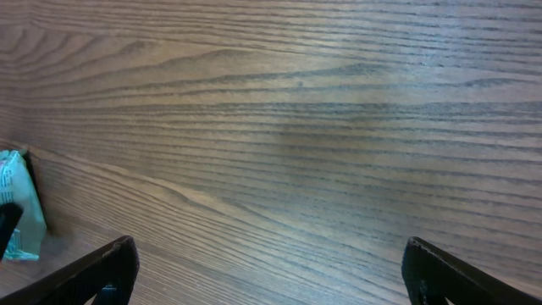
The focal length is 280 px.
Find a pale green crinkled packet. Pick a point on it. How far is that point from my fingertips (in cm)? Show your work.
Where the fingertips would meet: at (268, 252), depth ≈ 9.5 cm
Pale green crinkled packet: at (18, 191), depth ≈ 29.9 cm
Ahead = object depth − fingertip depth = 29.9 − 9.5 = 20.4 cm
Right of the fingertips ≈ -27.5 cm
Down from the fingertips ≈ 0.9 cm
Total distance = √(ahead² + right² + down²) = √(20.4² + (-27.5)² + 0.9²) = 34.3 cm
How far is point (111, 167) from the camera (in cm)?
26.8
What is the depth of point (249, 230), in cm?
23.0
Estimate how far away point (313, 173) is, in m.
0.20
